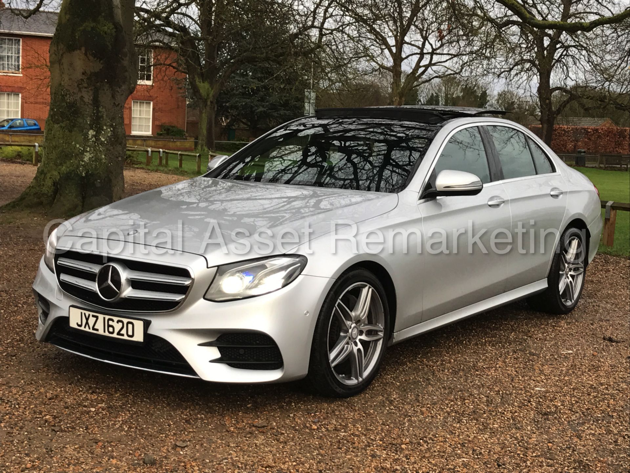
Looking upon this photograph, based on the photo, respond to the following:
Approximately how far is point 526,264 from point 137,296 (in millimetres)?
3330

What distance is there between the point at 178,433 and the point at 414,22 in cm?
1215

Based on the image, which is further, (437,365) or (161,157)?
(161,157)

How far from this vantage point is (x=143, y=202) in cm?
468

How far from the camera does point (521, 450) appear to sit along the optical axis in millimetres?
3746

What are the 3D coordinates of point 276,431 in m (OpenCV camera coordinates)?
(-0.20, 1.00, 3.77)

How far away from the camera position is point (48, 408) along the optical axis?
12.6ft

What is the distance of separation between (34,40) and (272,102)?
1431 cm

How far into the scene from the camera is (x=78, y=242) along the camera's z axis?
411 cm

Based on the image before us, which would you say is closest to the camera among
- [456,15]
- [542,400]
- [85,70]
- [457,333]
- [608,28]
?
[542,400]

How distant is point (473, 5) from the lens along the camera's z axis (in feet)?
43.8

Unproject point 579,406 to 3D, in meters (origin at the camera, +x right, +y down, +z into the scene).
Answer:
(1.61, 1.03, 4.46)

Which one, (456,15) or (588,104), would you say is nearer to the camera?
(456,15)

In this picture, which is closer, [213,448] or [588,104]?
[213,448]

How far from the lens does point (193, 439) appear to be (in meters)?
3.60

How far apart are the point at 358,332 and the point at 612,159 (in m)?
46.4

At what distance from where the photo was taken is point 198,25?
72.1 feet

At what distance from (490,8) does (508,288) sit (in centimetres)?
950

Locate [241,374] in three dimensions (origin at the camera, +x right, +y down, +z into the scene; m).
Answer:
(-0.38, 0.71, 3.78)

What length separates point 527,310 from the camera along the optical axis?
6.86 m

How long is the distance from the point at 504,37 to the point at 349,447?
1240 centimetres

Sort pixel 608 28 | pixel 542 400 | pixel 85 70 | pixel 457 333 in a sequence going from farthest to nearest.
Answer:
pixel 608 28 > pixel 85 70 > pixel 457 333 > pixel 542 400

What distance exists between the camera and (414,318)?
4.70 metres
